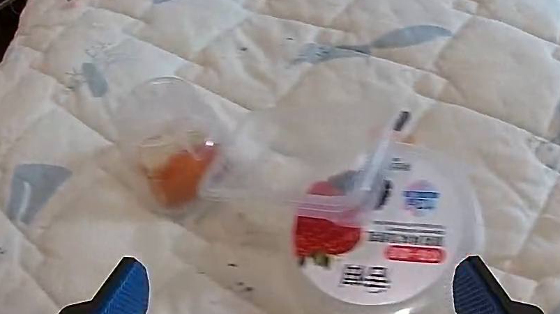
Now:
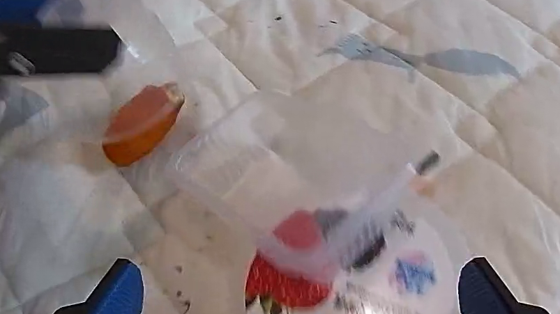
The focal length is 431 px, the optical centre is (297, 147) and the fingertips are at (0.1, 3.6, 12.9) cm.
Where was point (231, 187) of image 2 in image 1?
[254, 188]
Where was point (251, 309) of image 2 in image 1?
[305, 266]
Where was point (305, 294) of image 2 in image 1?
[344, 241]
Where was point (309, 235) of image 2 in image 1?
[331, 196]
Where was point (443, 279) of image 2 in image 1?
[445, 193]
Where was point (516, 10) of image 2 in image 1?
out of view
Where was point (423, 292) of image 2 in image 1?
[433, 206]
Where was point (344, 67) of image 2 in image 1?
[312, 71]
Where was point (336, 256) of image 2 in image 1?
[358, 204]
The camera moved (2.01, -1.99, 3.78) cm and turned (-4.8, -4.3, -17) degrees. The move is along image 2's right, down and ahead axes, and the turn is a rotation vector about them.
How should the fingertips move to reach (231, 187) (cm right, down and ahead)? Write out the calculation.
In image 1: (254, 188)
Lens distortion: small
Corrected for the turn = (254, 188) rotated by (4.8, 4.3, 17) degrees = (281, 143)
Disparity in x = 281 - 231 = 50 px
Pixels from centre = 281 - 297 = -16 px
Depth = (focal length × move right - pixels from centre × move ahead) / disparity = (431 × 2.01 - (-16) × 3.78) / 50 = (866.31 - (-60.48)) / 50 = 926.79 / 50 = 18.5 cm
Right of the camera = (x - centre x) × depth / focal length = (231 - 297) × 18.5 / 431 = -2.8 cm
Down from the camera = (y - centre y) × depth / focal length = (187 - 147) × 18.5 / 431 = 1.7 cm
From the fingertips = (right, down, depth) - fingertips = (-2.8, 1.7, 18.5) - (0.1, 3.6, 12.9) = (-2.9, -1.9, 5.6) cm
Is that point where the fingertips would close? no
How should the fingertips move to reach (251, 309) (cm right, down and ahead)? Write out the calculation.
In image 1: (305, 266)
Lens distortion: too large to triangulate
Estimated depth ≈ 14.1 cm
Right of the camera ≈ -1.6 cm
Down from the camera ≈ 5.6 cm
From the fingertips = (right, down, depth) - fingertips = (-1.6, 5.6, 14.1) - (0.1, 3.6, 12.9) = (-1.7, 2.0, 1.2) cm
Is that point where the fingertips would close? no
